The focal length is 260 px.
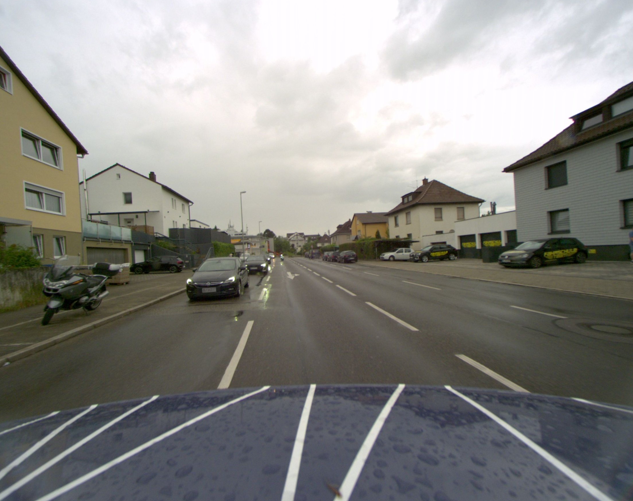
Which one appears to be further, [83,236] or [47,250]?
[83,236]

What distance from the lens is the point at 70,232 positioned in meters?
16.2

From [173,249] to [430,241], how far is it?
2881cm

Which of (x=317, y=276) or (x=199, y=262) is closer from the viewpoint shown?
(x=317, y=276)

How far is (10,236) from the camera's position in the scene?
40.5 ft

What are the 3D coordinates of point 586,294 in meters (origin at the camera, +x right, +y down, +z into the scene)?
(8.15, 1.33, 8.00)

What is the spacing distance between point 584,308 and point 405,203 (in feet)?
106

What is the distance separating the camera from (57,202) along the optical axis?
15751 mm

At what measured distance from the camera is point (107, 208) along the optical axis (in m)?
28.6

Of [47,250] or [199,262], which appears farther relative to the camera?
[199,262]

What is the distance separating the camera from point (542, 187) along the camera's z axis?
55.7ft

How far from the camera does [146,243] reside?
1022 inches

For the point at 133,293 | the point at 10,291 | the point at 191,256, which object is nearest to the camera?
the point at 10,291

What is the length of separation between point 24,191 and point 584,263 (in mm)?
29082

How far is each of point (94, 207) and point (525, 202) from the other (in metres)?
40.0

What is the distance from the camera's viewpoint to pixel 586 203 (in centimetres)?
1462

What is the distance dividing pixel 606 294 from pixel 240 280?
37.8 ft

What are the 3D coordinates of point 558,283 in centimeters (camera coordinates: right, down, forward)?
(888, 123, 972)

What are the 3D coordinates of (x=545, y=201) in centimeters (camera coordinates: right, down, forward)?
(1450, -309, 1683)

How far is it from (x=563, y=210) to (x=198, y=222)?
53.4 m

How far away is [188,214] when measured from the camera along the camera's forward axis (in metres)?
37.7

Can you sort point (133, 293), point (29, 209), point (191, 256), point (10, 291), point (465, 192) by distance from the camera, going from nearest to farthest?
point (10, 291), point (133, 293), point (29, 209), point (191, 256), point (465, 192)

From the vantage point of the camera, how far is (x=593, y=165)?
1424 centimetres
